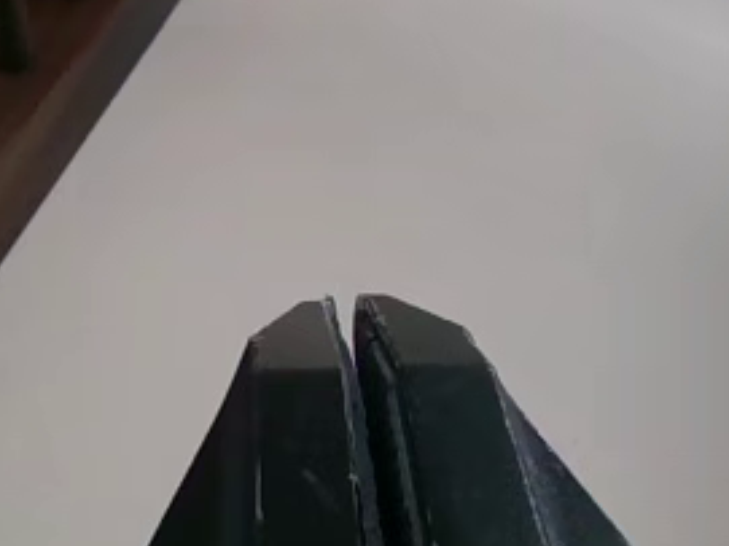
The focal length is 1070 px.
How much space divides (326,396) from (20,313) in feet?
0.318

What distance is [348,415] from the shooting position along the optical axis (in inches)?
2.92

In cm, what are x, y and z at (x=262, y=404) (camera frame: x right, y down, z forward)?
(-0.7, 0.9, 7.5)

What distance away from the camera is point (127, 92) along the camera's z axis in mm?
207

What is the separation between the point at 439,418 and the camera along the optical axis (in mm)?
72

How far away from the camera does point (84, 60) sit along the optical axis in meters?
0.189

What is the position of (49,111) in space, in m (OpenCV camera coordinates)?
(-0.054, -0.028, 0.176)

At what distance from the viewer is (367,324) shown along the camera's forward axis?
88 millimetres

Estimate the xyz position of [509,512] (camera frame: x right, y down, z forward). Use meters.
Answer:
(0.009, 0.015, 0.066)

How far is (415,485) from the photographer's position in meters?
0.067

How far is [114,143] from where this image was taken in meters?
0.195

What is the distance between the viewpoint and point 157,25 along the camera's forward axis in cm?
22.5

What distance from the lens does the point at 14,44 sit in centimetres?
17.8

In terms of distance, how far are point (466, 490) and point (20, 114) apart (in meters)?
0.129
